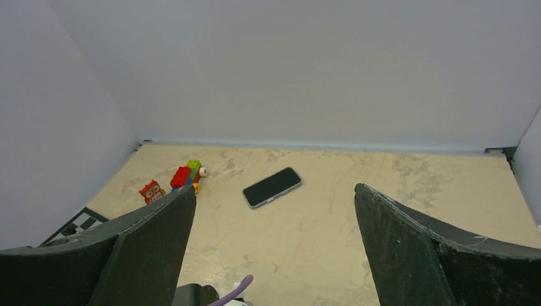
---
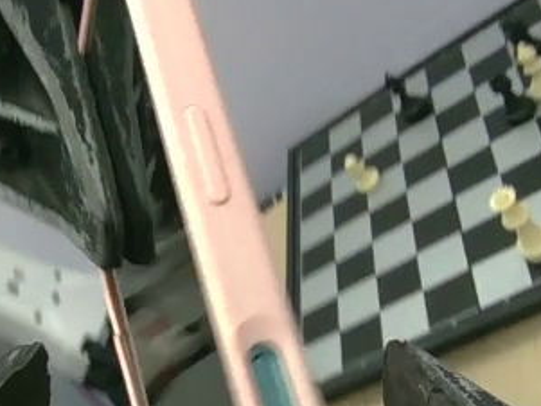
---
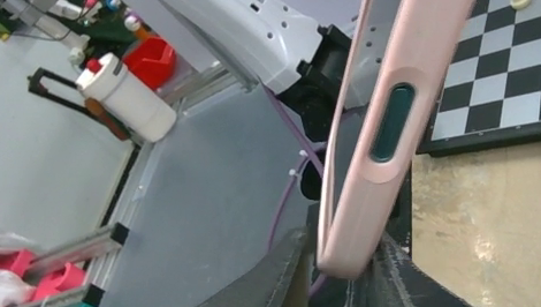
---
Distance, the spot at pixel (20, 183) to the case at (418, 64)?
2.995 metres.

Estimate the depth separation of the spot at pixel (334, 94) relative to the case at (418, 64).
0.367 metres.

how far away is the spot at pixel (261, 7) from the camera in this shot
0.445 metres.

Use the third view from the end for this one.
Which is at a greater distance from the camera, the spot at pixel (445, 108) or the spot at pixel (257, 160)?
The spot at pixel (257, 160).

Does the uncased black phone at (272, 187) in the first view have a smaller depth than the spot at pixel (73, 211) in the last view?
Yes.

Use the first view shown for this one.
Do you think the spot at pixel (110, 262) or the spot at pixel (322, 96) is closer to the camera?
The spot at pixel (110, 262).

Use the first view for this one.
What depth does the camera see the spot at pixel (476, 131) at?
0.668 metres.

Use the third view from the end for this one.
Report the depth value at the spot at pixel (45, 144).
0.763 metres.

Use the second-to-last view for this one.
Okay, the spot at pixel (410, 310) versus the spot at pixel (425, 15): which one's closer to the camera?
The spot at pixel (410, 310).

